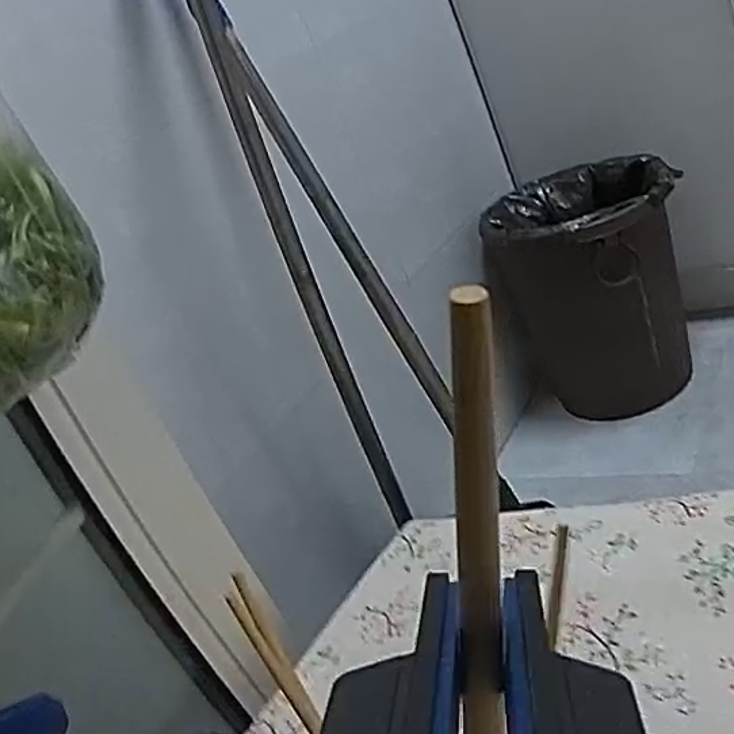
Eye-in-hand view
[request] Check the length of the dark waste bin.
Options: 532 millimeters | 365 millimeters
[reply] 365 millimeters
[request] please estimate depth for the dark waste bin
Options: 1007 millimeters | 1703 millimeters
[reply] 1007 millimeters
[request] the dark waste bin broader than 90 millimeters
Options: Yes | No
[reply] Yes
